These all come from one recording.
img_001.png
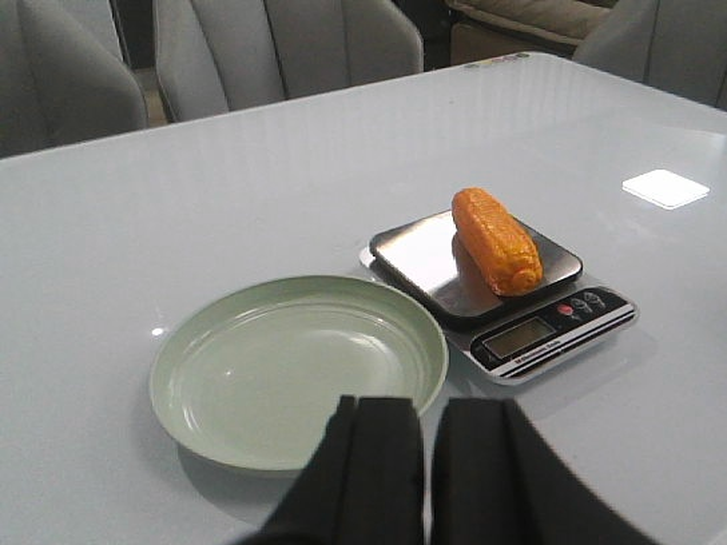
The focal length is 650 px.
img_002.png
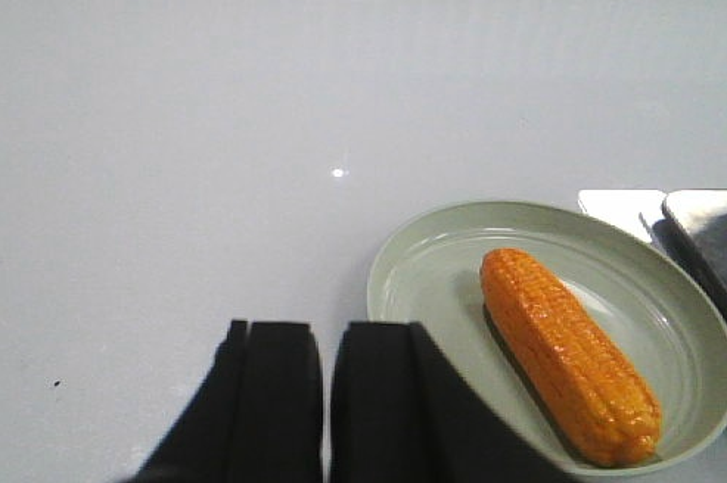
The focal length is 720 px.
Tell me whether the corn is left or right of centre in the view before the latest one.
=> right
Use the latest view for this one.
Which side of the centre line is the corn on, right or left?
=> right
